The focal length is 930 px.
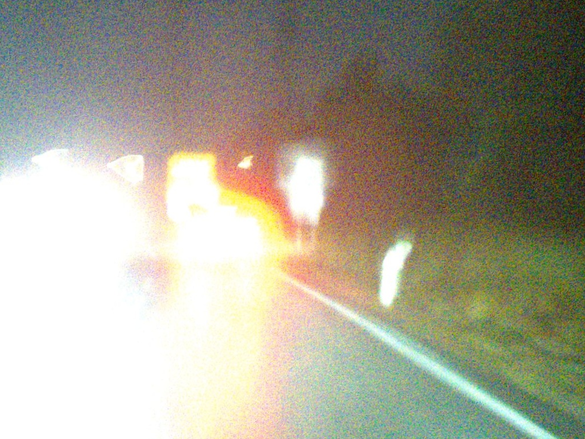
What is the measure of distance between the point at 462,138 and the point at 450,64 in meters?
2.42

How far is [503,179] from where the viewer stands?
83.5 feet

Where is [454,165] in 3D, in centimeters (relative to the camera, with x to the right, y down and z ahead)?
(539, -169, 3108)

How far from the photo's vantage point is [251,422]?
7.01 m

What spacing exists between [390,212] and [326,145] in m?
3.59

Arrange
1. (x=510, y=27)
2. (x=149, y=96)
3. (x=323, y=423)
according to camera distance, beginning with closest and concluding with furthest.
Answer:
(x=323, y=423), (x=510, y=27), (x=149, y=96)

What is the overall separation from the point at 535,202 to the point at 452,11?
225 inches

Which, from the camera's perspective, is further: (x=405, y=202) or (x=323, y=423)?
(x=405, y=202)

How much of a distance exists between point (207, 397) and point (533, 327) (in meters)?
8.05

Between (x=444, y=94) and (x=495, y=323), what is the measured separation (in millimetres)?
14050

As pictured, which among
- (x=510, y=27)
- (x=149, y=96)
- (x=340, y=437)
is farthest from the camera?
(x=149, y=96)

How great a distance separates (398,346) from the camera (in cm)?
1150

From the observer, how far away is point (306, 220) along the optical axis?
36.2m

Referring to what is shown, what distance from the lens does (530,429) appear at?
7.17 meters

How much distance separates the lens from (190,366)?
965 cm

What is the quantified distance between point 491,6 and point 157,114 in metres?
57.0

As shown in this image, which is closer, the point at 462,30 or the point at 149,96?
the point at 462,30

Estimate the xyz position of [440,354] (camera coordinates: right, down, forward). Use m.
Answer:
(1.62, 1.41, 10.23)

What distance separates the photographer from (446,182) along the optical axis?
30743 mm

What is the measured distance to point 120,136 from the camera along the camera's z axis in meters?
79.2

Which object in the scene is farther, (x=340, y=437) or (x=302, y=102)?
(x=302, y=102)

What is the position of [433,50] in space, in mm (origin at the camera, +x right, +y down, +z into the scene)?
(3924, -4487, 26105)

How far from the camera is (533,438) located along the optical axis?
21.9ft
